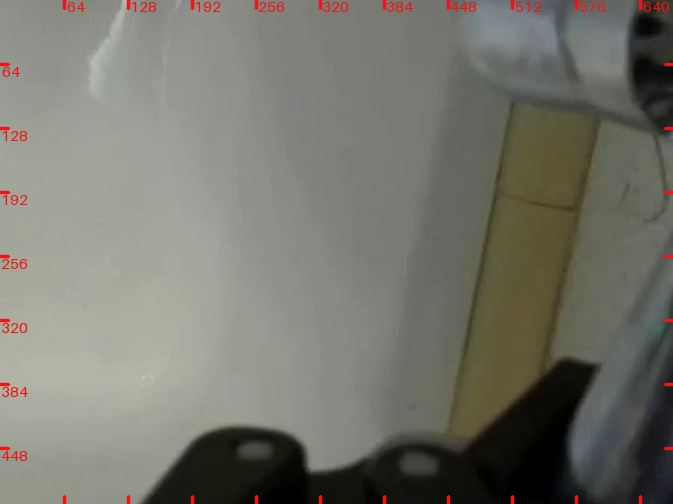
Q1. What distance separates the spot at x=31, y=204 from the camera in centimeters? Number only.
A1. 46.6

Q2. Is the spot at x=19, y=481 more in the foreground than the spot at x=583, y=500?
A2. no

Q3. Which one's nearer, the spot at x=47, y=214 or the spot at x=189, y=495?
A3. spot at x=189, y=495

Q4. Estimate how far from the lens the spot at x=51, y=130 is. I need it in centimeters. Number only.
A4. 46.0

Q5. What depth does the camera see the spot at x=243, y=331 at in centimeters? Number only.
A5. 49.1

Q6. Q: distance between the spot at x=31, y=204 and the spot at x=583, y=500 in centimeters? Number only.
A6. 38.0

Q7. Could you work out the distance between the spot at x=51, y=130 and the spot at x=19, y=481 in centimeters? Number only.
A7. 14.6

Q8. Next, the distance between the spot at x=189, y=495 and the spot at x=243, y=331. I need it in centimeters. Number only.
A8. 37.6

